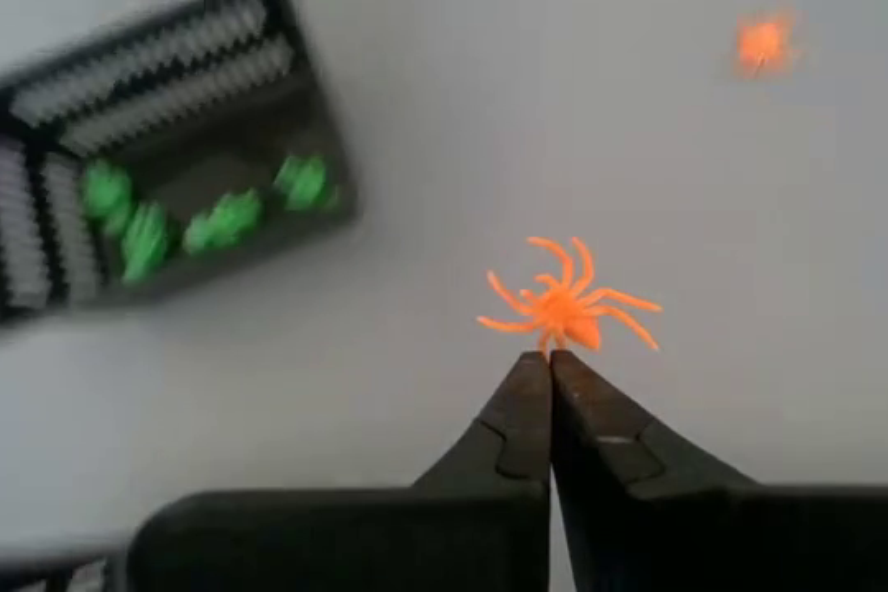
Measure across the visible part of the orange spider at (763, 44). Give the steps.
True size ≈ 2.3 cm
Opposite edges: (739, 45), (790, 43)
Apparent size = √((790 − 739)² + (45 − 43)²) = 51 px
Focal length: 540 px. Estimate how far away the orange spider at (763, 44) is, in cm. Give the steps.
Distance from the camera = focal length × true size / apparent size = 540 × 2.3 / 51 = 24.4 cm
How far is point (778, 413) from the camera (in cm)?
22.0
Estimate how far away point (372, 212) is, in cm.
25.6
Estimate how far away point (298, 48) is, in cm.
23.0
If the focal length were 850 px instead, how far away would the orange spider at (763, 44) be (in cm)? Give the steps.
Distance from the camera = focal length × true size / apparent size = 850 × 2.3 / 51 = 38.3 cm
